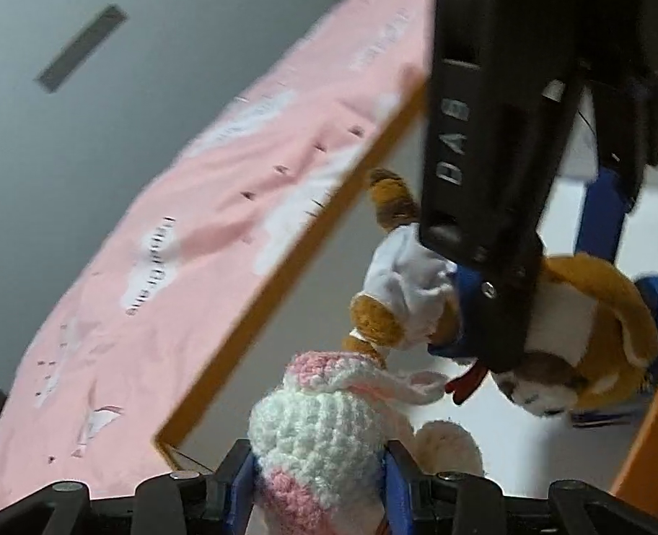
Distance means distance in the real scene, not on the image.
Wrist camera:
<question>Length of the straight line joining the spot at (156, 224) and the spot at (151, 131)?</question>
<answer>51.8 inches</answer>
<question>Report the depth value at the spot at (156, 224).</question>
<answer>34.0 inches</answer>
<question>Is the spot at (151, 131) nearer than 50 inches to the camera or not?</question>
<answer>no</answer>
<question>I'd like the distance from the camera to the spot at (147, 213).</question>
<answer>36.9 inches</answer>
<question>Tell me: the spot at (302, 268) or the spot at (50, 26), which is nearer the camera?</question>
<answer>the spot at (302, 268)</answer>
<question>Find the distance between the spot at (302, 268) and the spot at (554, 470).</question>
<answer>6.6 inches</answer>
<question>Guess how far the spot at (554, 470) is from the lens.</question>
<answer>8.9 inches</answer>
